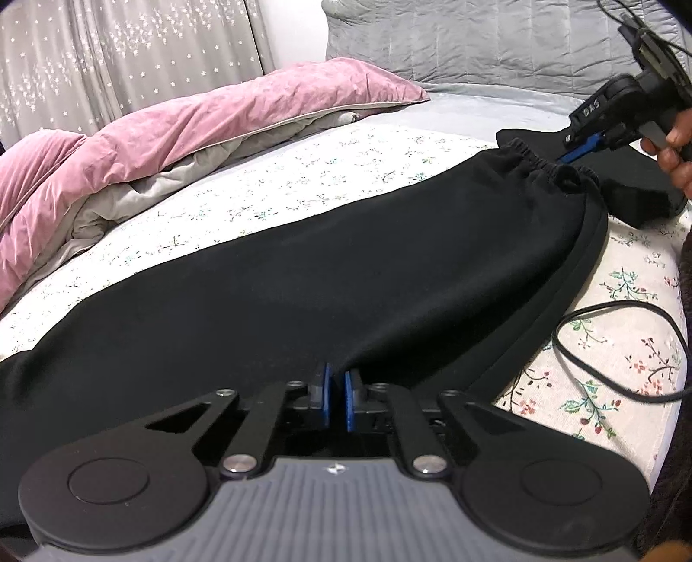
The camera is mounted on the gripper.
Who's farther from the camera here, the point at (216, 49) or the floral bed sheet at (302, 172)? If something is missing from the image, reply "skip".
The point at (216, 49)

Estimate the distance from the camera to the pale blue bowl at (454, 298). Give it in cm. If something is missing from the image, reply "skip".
skip

Give a pixel on the pink duvet, and its distance along the optical axis in cm. If something is missing from the image, reply "skip".
(151, 143), 55.6 cm

